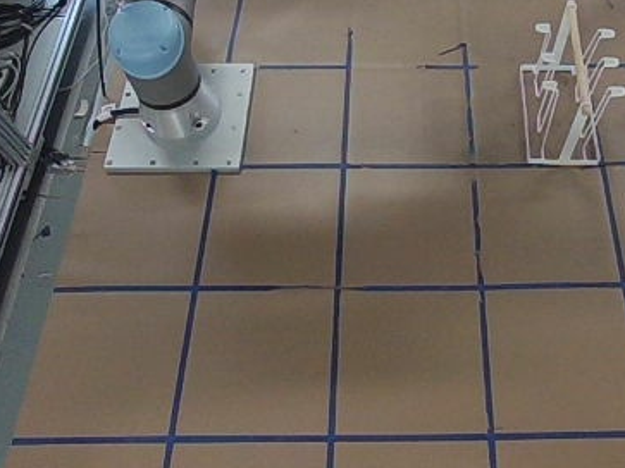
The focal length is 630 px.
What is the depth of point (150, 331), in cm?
102.9
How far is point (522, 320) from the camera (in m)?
1.03
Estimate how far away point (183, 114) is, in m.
1.15
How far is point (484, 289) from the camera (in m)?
1.06
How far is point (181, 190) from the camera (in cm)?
115.9
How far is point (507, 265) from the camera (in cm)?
108.2
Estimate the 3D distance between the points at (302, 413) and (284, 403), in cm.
3.2
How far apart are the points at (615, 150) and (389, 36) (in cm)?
52.0
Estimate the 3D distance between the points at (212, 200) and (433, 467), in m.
0.59
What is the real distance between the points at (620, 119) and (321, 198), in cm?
59.7
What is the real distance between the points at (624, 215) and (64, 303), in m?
0.97
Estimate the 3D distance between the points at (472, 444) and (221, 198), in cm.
60.5
